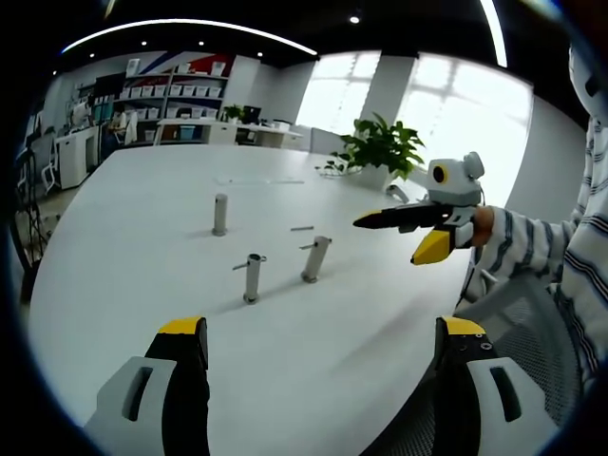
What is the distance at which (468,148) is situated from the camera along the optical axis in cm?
171.8

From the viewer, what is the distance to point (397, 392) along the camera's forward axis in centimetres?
15.3

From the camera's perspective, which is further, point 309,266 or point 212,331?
point 309,266

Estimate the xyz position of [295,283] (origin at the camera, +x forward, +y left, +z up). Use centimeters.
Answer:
(26.4, 3.0, -6.9)

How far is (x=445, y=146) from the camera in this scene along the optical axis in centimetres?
193.5

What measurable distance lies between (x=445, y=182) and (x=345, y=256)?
20.8cm

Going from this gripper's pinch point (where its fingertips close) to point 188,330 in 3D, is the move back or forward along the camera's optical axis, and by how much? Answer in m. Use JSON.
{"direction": "back", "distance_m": 0.037}

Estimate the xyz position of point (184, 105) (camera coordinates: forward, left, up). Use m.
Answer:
(3.191, 3.075, 2.924)

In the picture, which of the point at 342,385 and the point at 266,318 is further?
the point at 266,318

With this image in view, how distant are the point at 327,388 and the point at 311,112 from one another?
4249mm

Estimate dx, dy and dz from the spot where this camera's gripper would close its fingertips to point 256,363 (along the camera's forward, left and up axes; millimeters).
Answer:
(38, 62, -64)

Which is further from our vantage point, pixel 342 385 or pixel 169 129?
pixel 169 129

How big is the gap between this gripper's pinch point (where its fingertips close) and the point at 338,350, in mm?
105

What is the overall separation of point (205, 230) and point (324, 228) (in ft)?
0.772

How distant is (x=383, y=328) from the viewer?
0.764 feet

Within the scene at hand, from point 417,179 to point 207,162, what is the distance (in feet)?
7.797

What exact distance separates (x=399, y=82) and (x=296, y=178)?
266.6 cm

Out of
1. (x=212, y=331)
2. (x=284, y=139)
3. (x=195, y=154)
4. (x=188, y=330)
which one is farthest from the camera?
(x=284, y=139)

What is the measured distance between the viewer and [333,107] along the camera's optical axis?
3.126m

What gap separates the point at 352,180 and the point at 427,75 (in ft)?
7.993

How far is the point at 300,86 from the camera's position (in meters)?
3.640

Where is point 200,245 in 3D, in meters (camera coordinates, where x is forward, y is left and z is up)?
(0.264, 0.175, -0.019)

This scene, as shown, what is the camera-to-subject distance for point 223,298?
0.205 metres

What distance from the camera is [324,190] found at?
65.1cm

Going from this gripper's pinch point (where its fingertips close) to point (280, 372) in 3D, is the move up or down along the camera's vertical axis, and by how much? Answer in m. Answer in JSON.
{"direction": "down", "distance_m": 0.073}

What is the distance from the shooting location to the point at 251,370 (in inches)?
5.76

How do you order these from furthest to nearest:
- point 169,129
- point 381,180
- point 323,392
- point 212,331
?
point 169,129 > point 381,180 > point 212,331 > point 323,392
